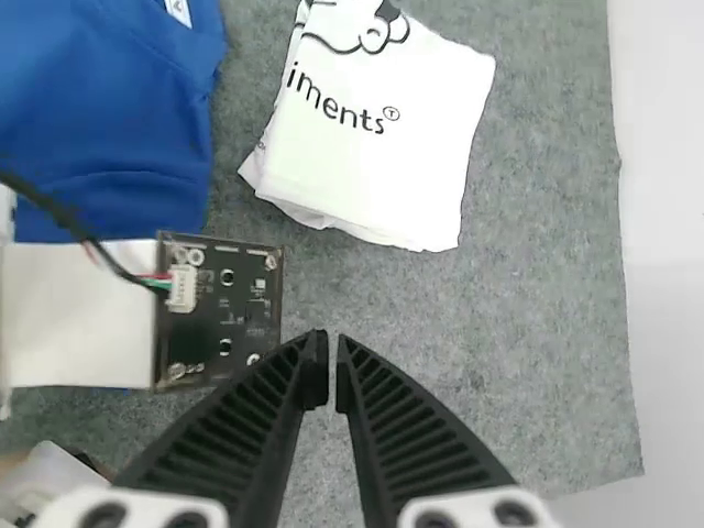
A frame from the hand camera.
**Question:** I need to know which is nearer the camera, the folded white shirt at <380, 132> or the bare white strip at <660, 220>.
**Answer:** the folded white shirt

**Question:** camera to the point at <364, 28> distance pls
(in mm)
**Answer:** around 328 millimetres

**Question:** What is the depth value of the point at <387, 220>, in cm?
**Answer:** around 31.2 centimetres

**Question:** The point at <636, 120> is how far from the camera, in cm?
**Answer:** around 47.5 centimetres

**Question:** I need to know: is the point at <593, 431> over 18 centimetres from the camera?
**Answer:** yes

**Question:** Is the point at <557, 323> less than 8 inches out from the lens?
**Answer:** no

